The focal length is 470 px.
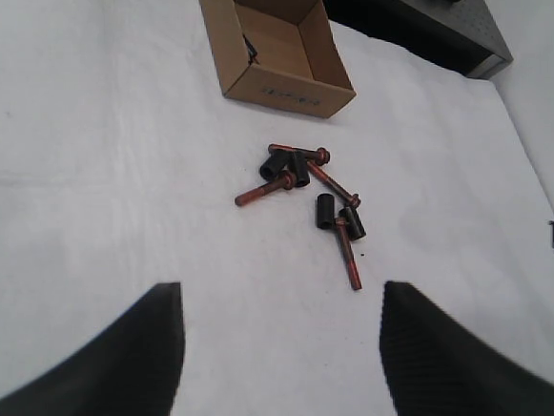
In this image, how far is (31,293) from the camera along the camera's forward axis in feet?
0.992

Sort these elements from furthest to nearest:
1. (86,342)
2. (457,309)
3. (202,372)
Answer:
(457,309) → (202,372) → (86,342)

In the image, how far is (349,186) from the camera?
0.546 meters

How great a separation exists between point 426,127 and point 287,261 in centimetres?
40.2

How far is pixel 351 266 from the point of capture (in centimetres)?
47.8

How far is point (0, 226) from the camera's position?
1.007 ft

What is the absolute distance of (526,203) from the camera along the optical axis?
2.725 ft

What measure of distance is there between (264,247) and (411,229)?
235 millimetres

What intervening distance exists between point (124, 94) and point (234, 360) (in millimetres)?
241

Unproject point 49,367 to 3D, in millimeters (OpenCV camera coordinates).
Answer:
(-138, 96, 291)

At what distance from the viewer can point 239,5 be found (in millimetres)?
564

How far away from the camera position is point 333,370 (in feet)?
1.379

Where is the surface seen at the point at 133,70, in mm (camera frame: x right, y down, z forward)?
(-131, -125, 425)

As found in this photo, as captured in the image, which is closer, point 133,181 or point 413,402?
point 413,402

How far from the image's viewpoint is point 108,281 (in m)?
0.334

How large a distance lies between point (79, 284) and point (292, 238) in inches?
7.95

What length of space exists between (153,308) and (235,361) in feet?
0.933

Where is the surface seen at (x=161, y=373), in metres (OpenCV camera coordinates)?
(-0.025, 0.035, 0.102)

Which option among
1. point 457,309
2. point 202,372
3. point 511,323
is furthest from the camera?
point 511,323

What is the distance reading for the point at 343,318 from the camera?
1.490 feet

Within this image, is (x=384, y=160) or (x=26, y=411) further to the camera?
(x=384, y=160)

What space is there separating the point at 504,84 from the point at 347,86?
0.591m

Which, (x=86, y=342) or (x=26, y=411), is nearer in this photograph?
(x=26, y=411)
